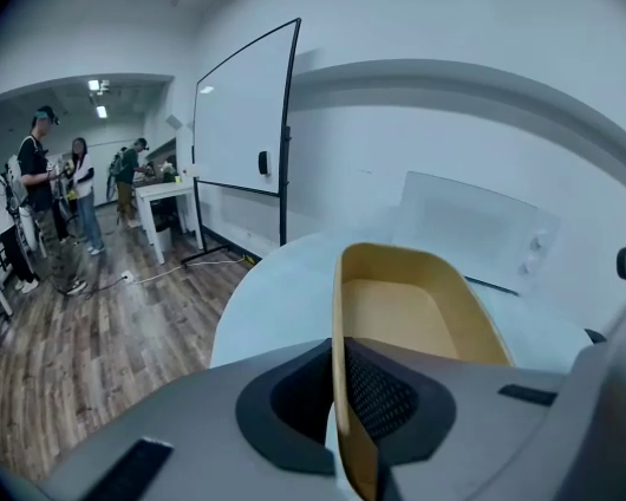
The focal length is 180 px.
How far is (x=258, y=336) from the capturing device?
0.263 meters

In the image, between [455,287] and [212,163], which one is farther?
[212,163]

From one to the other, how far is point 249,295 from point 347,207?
31.19 inches

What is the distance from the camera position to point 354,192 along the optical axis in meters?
0.928

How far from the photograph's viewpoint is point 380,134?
0.741 metres

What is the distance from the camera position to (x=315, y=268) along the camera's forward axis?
44.4 centimetres

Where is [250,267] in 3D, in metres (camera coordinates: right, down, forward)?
(-0.622, 0.170, 1.760)

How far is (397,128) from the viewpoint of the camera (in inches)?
26.90

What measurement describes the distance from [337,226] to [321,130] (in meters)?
0.577

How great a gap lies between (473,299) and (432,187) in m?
0.364

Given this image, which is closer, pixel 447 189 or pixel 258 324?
pixel 258 324

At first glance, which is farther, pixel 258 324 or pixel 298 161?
pixel 298 161

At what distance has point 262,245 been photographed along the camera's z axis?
5.183 ft

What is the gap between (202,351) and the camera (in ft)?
3.037

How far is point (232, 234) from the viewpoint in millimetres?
1860

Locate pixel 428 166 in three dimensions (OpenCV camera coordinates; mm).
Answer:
(509, -387, 659)

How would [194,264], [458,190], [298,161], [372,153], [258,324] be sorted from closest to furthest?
[258,324] → [458,190] → [372,153] → [298,161] → [194,264]

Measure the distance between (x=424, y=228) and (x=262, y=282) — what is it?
42.8 cm

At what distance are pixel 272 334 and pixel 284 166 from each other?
0.743 metres

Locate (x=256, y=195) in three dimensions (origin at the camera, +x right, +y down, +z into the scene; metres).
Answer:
(-0.466, -0.449, 1.423)

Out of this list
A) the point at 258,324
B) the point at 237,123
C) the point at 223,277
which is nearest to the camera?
the point at 258,324

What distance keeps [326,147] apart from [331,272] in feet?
2.711

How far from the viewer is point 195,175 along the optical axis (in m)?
1.380
